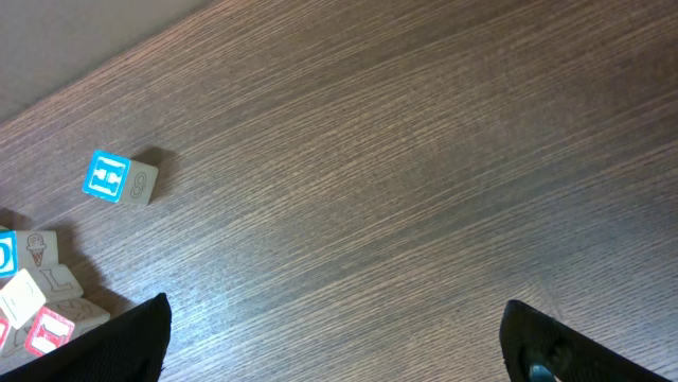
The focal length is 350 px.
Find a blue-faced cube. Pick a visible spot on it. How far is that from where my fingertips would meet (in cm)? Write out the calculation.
Where the fingertips would meet: pixel (335, 316), depth ≈ 9.5 cm
Blue-faced cube: pixel (121, 178), depth ≈ 22.8 cm
Ahead = object depth - fingertip depth = 22.8 - 9.5 = 13.3 cm
Right of the fingertips ≈ -14.3 cm
Down from the fingertips ≈ -4.2 cm
Straight-line distance = √(ahead² + right² + down²) = √(13.3² + (-14.3)² + (-4.2)²) = 20.0 cm
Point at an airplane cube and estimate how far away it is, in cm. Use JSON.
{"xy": [67, 318], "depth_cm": 22.3}
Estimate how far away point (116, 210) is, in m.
0.259
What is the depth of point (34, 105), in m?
0.281
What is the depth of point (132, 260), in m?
0.253
